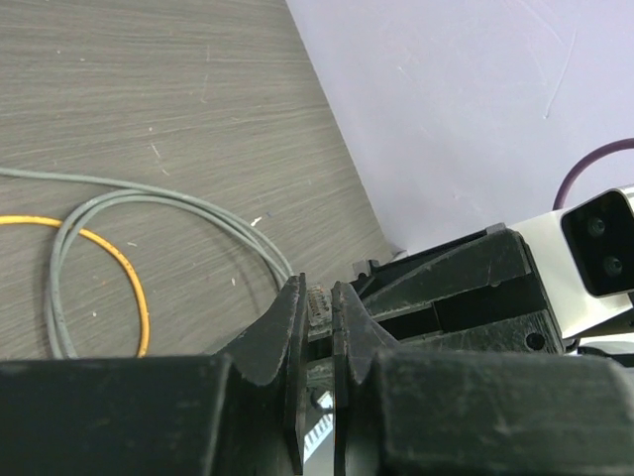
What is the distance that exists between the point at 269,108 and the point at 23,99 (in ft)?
1.069

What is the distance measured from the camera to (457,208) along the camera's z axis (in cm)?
72.0

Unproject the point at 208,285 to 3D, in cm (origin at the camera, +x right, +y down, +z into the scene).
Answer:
(-12.0, 5.2, 47.7)

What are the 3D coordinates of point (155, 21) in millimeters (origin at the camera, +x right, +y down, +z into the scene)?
(-197, -264, 522)

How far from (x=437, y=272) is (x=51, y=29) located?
0.450m

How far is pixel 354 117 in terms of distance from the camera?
777 mm

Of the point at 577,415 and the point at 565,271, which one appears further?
the point at 565,271

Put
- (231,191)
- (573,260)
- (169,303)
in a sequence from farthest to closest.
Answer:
(231,191) > (169,303) > (573,260)

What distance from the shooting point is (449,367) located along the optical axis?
3.4 cm

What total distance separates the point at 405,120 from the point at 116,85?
0.455 metres

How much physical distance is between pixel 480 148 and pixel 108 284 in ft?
1.844

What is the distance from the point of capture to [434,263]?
0.194m

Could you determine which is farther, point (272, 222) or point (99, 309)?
point (272, 222)

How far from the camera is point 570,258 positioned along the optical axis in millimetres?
195

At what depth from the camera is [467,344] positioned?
0.604ft

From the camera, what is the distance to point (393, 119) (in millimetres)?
739

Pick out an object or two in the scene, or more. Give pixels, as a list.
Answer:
- clear plug (319,303)

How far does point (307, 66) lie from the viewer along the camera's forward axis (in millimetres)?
745
